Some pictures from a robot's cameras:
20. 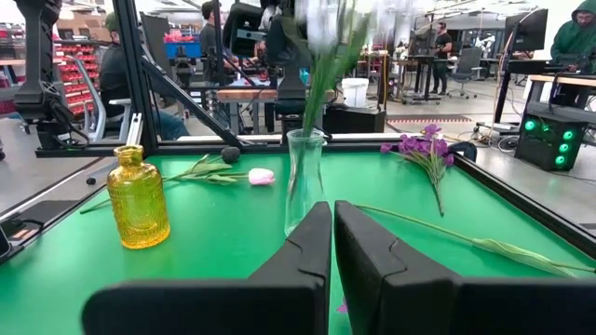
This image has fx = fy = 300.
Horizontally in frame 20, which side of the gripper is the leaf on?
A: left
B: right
B

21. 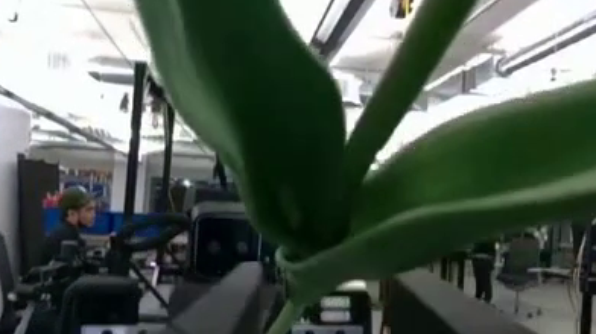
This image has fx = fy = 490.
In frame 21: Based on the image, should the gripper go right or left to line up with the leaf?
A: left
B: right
B

